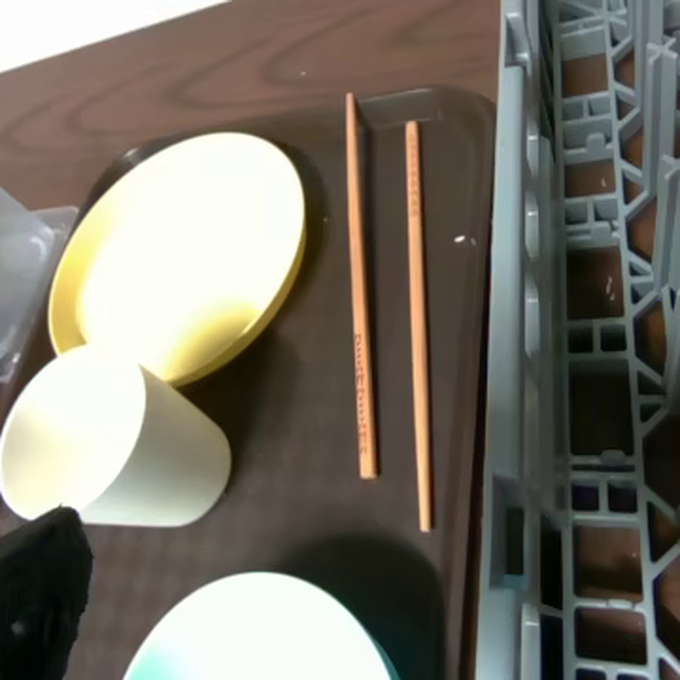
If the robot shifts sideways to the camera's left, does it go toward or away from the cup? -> toward
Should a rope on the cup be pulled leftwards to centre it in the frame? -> no
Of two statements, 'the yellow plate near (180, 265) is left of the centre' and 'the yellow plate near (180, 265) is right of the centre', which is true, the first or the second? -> the first
